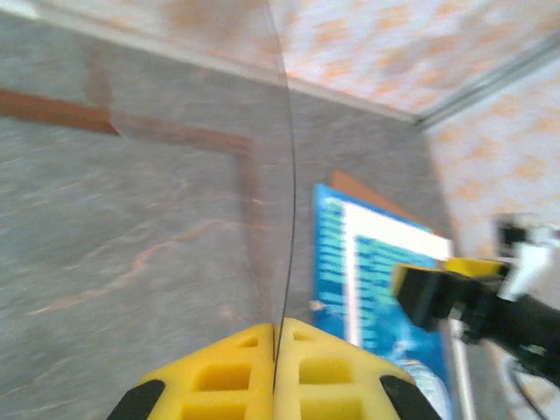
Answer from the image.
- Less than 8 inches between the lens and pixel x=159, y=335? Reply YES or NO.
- NO
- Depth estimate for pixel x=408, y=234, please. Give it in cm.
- 64.5 centimetres
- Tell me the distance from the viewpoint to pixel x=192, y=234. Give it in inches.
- 15.9 inches
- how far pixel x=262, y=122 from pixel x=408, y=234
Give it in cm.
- 34.5 centimetres
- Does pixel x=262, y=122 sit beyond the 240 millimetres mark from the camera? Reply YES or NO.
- YES
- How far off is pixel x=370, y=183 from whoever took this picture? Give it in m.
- 0.630 metres
